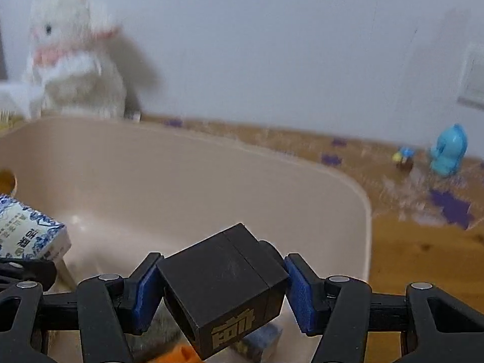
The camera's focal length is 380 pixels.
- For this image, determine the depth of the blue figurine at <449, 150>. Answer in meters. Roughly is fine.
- ~0.43 m
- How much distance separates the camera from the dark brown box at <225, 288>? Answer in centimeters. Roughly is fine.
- ~11 cm
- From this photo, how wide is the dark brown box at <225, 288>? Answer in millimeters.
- ~40 mm
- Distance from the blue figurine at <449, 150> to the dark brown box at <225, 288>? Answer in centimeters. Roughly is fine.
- ~44 cm
